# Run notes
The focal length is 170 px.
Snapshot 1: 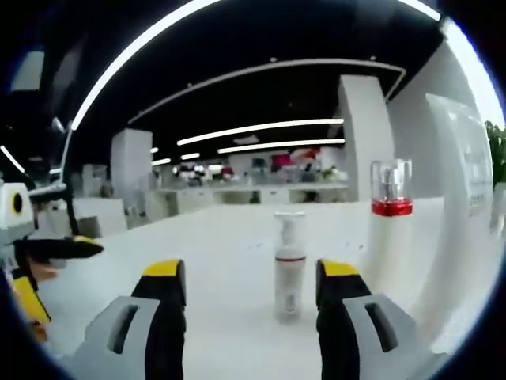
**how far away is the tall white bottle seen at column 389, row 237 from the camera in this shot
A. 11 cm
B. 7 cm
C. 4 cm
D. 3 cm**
A.

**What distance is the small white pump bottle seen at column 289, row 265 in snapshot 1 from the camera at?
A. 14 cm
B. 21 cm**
A.

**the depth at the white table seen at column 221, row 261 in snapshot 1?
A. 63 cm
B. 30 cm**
B.

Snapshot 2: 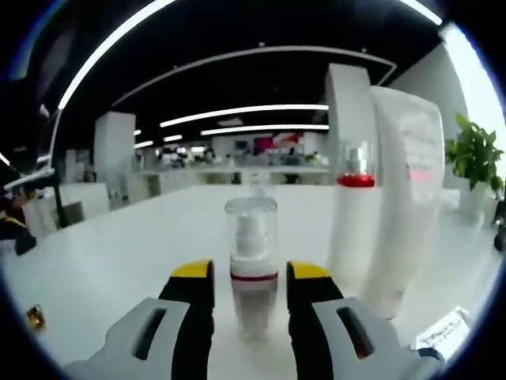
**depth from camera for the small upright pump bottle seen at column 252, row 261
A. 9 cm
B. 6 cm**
A.

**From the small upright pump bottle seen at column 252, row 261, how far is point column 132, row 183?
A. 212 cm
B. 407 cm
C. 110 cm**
B.

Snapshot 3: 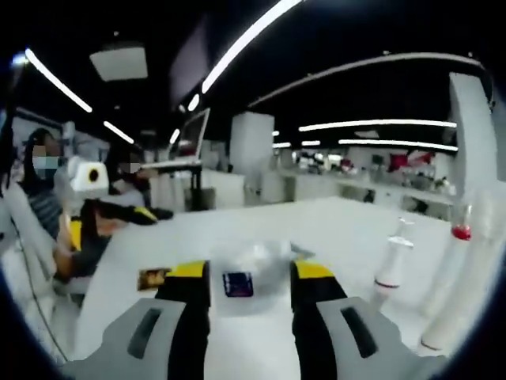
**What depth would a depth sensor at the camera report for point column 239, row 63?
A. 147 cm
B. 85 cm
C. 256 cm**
C.

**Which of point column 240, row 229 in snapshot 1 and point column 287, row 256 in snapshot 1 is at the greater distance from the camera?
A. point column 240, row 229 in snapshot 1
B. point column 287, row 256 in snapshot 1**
A.

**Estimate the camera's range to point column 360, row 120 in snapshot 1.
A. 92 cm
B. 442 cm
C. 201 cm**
C.

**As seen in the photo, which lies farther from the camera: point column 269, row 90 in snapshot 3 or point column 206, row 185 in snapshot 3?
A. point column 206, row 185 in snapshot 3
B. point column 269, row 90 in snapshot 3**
B.

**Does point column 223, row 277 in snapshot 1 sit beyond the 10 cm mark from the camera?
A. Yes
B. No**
A.

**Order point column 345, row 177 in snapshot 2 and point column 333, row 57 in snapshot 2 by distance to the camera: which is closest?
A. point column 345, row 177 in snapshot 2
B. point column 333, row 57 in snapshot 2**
A.

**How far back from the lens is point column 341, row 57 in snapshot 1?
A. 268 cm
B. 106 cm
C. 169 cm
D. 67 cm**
C.

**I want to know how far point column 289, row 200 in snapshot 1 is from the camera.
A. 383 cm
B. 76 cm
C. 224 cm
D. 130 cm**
C.

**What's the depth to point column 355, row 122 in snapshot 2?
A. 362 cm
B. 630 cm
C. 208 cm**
C.

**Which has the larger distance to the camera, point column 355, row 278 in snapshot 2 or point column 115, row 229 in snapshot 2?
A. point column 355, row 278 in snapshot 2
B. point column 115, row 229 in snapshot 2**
B.

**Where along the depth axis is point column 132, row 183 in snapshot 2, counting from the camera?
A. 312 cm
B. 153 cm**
A.

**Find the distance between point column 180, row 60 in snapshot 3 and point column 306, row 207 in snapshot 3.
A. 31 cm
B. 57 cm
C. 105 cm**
C.

